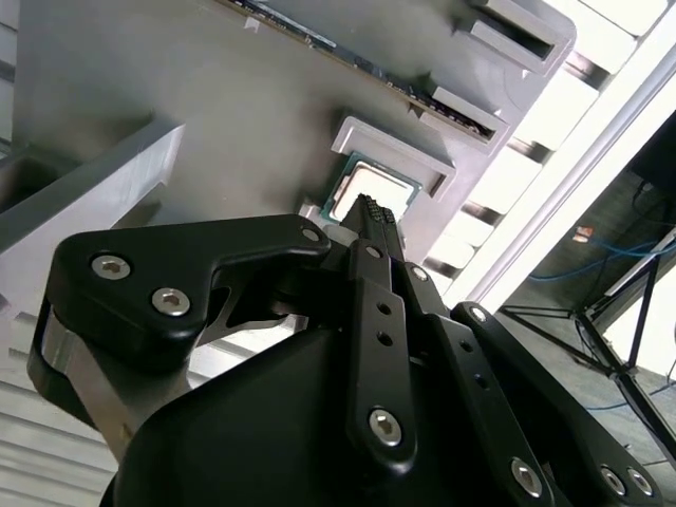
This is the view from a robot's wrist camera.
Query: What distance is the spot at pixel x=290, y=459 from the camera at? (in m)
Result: 0.06
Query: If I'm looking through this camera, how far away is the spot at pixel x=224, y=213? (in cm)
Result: 22
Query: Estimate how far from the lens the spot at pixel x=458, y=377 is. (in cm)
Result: 8
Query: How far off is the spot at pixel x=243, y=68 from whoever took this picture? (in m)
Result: 0.18
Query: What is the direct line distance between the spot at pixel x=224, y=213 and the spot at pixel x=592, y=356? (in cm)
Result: 121
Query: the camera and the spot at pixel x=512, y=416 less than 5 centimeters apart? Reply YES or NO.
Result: NO.
